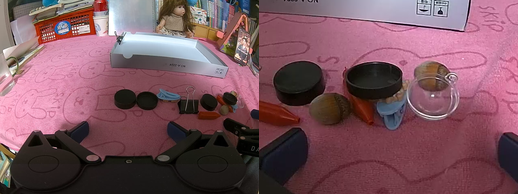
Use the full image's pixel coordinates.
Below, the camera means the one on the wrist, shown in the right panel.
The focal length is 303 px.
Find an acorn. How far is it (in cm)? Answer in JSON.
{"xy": [330, 109], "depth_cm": 16.4}
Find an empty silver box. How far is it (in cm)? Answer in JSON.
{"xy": [336, 3], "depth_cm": 26.0}
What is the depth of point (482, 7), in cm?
30.6
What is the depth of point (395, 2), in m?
0.25
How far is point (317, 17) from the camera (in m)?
0.27
